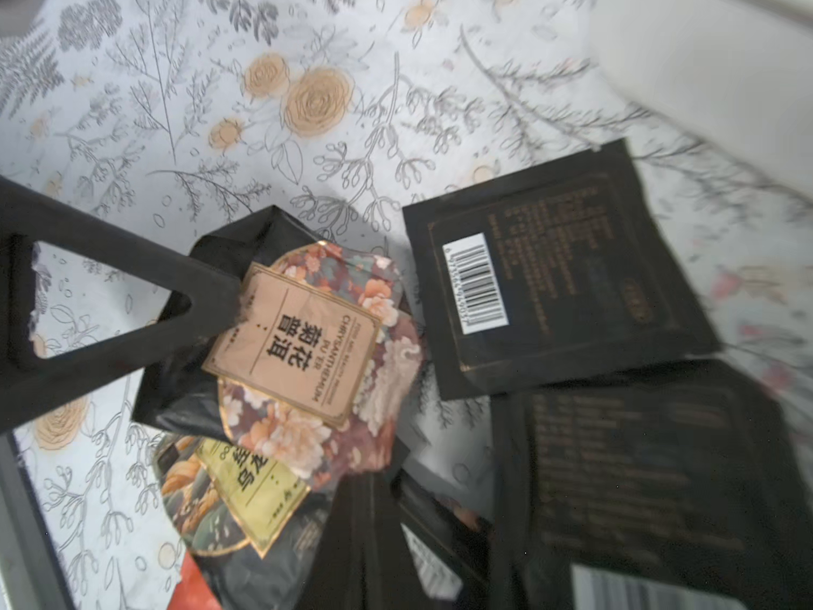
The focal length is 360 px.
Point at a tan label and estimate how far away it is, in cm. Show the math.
Position in the image: (295, 343)
Edges: (238, 320), (366, 373)
Size in the image = √((366 − 238)² + (373 − 320)²) = 139 px
Physical size ≈ 4.7 cm
Distance = focal length × physical size / size in the image = 360 × 4.7 / 139 = 12.2 cm
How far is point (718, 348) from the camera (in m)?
0.11
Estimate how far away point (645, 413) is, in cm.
10.9
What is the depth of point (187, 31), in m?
0.24
